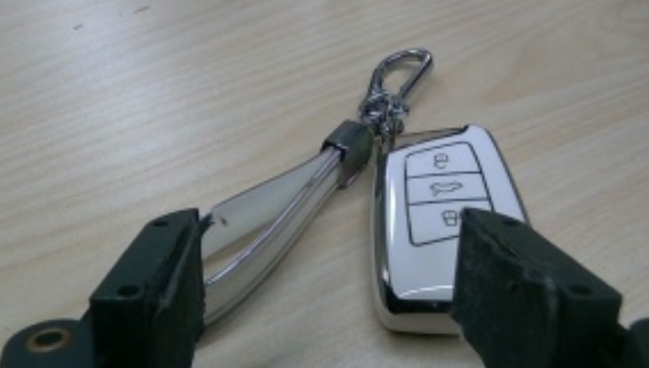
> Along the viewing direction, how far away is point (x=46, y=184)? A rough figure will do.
17 centimetres.
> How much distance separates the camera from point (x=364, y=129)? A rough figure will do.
16 centimetres.
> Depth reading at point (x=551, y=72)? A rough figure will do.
20 centimetres.
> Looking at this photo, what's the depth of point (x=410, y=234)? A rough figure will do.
13 centimetres.
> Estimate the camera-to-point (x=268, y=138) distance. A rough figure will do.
18 centimetres.
